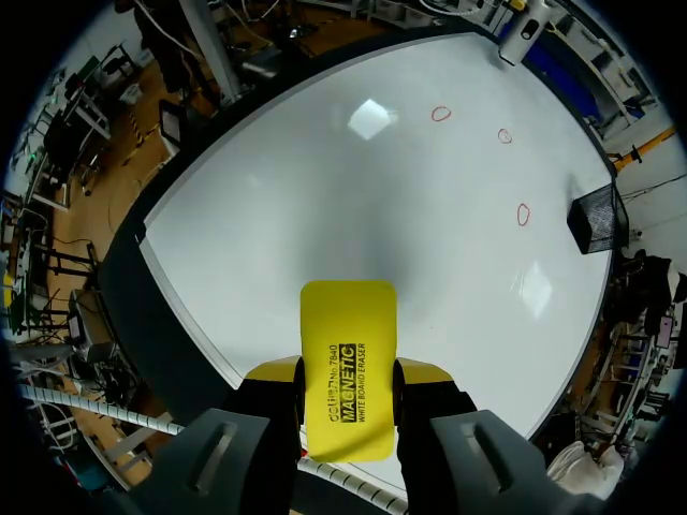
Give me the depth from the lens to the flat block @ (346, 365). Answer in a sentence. From the lens, the flat block @ (346, 365) is about 92 mm away.
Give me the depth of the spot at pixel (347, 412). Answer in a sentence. From the lens, the spot at pixel (347, 412) is about 85 mm away.
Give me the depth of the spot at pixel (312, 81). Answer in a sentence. From the lens, the spot at pixel (312, 81) is about 224 mm away.
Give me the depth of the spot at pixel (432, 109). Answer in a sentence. From the lens, the spot at pixel (432, 109) is about 225 mm away.
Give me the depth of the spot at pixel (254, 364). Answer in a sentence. From the lens, the spot at pixel (254, 364) is about 180 mm away.
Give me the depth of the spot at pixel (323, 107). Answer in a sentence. From the lens, the spot at pixel (323, 107) is about 217 mm away.
